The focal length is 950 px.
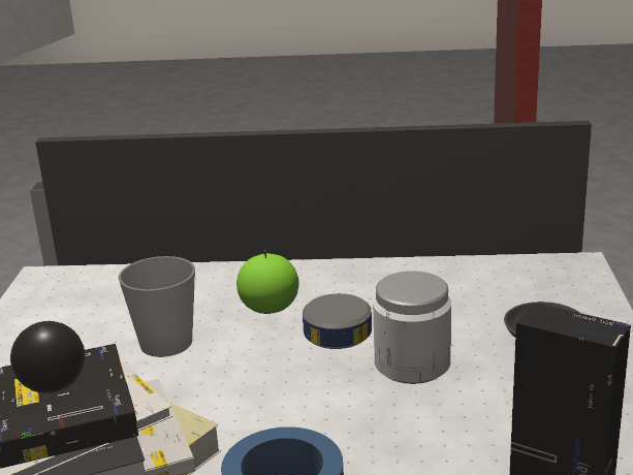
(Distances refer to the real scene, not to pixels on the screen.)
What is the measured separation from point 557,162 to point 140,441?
32.95 inches

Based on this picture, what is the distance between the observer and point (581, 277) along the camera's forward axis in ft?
4.189

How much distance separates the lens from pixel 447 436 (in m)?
0.972

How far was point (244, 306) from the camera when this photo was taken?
4.102ft

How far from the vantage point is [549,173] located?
1473 mm

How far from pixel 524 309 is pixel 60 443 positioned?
594mm

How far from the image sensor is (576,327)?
0.814 metres

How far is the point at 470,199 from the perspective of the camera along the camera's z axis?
4.913 feet

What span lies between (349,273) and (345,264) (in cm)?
2.7

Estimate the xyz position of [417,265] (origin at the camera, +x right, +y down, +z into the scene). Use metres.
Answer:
(0.143, 0.040, 1.333)

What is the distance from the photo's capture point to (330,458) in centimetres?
87.2

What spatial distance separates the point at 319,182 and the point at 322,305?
37.0cm

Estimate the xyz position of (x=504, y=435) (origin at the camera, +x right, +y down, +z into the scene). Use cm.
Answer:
(19.3, 20.3, 96.9)

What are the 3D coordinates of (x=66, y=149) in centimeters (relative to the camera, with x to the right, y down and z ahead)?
(-39.2, -13.9, 149.3)

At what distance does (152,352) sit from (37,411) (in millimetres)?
295

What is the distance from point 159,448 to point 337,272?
1.607 ft

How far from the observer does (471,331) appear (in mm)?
1160

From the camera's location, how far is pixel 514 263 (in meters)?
1.324
